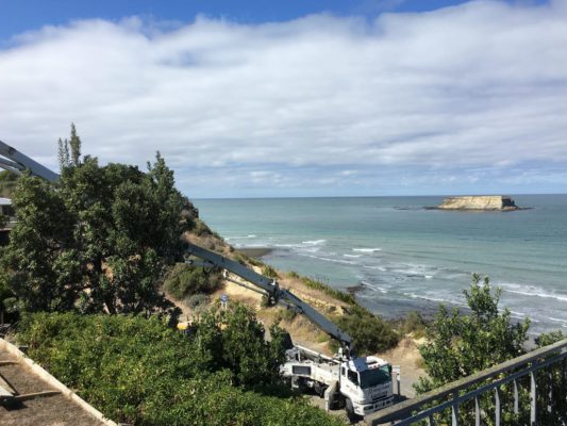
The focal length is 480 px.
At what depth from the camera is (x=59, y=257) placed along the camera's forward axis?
17044mm

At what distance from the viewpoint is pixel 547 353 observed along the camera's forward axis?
18.4 feet

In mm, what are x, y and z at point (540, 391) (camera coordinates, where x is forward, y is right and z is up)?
(6413, 3458, -2394)

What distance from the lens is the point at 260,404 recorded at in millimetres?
10278

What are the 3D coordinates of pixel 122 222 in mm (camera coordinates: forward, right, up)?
(17233, -5688, -323)

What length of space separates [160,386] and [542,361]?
788 cm

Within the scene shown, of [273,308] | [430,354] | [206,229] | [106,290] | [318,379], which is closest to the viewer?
[430,354]

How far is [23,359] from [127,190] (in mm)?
6293

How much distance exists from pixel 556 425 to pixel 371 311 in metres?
39.1

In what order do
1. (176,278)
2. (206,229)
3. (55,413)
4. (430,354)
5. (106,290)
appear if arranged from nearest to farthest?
(430,354), (55,413), (106,290), (176,278), (206,229)

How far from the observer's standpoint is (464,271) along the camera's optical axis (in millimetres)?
63756

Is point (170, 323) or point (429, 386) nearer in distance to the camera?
point (429, 386)

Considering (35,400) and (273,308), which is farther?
(273,308)

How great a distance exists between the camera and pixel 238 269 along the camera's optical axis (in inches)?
731

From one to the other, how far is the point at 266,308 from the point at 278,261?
135 ft

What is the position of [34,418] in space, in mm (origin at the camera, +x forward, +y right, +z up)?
(11327, -5773, -4753)

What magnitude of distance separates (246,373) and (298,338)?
17378mm

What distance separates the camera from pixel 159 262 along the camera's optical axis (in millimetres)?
17709

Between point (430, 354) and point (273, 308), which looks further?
point (273, 308)

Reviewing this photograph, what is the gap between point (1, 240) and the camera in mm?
41925

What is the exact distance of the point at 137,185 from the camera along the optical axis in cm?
1774

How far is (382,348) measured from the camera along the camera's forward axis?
2914 cm

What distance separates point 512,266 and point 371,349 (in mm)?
44273
